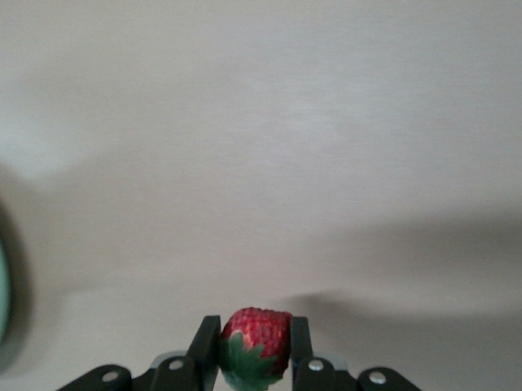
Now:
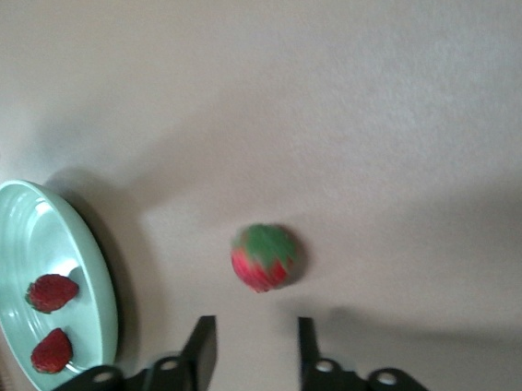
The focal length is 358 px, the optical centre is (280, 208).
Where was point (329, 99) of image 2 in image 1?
[225, 148]
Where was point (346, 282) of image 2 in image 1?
[224, 283]
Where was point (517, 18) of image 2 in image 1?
[343, 125]
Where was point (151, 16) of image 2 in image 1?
[86, 44]
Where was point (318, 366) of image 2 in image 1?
on the gripper
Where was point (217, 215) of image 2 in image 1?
[126, 221]
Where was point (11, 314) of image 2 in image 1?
out of view
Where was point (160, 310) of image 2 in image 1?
[61, 298]
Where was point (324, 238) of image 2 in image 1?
[211, 249]
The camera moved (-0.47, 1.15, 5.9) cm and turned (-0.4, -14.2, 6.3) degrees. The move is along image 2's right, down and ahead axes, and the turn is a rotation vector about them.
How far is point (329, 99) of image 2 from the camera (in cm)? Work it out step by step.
Match in image 1: (225, 148)
Lens distortion: small
Corrected for the turn = (225, 148) rotated by (0.4, 14.2, -6.3) degrees = (308, 147)
Shift in y = 147 - 99 = 48 px
Pixels from centre = 147 - 208 = -61 px
Depth = (focal length * move down - pixels from centre * move ahead) / shift = (358 * 1.15 - (-61) * 5.9) / 48 = (411.7 - (-359.9)) / 48 = 771.6 / 48 = 16.1 cm
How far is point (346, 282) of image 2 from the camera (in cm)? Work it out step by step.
Match in image 1: (224, 283)
Lens distortion: small
Corrected for the turn = (224, 283) rotated by (0.4, 14.2, -6.3) degrees = (321, 281)
Shift in x = 321 - 346 = -25 px
Pixels from centre = 321 - 280 = 41 px
Depth = (focal length * move right - pixels from centre * move ahead) / shift = (358 * (-0.47) - 41 * 5.9) / (-25) = (-168.26 - 241.9) / (-25) = -410.16 / (-25) = 16.4 cm
